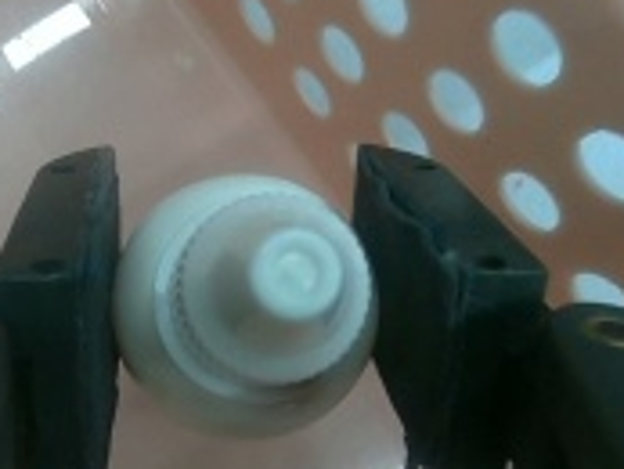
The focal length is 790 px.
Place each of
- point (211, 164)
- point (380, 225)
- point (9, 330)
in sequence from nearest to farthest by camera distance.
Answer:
point (9, 330)
point (380, 225)
point (211, 164)

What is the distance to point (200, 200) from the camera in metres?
0.09

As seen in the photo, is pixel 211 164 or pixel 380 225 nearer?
pixel 380 225

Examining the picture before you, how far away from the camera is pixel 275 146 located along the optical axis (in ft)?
0.48

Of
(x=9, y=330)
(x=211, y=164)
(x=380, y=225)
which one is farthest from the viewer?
(x=211, y=164)

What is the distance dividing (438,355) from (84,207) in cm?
4.3

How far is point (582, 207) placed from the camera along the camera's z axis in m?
0.09

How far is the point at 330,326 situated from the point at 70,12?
0.09m

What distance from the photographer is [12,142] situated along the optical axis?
0.14m

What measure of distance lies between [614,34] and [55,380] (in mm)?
63

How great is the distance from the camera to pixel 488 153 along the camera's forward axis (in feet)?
0.33

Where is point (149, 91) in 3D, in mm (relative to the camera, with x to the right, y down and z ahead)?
(-30, -26, 142)

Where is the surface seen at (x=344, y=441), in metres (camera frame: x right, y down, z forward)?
(0.005, 0.038, 0.143)

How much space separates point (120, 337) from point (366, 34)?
0.05m

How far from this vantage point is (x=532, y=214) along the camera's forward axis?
99 mm

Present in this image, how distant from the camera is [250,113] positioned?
14.5cm

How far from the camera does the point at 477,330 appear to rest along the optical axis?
0.08 meters

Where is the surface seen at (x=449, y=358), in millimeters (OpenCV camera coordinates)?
(14, 13, 82)

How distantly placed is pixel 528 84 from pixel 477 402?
0.03 metres

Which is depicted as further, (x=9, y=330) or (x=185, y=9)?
(x=185, y=9)

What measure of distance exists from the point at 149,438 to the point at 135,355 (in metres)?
0.05

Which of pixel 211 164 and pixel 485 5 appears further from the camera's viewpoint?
pixel 211 164

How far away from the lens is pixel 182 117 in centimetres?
14.3
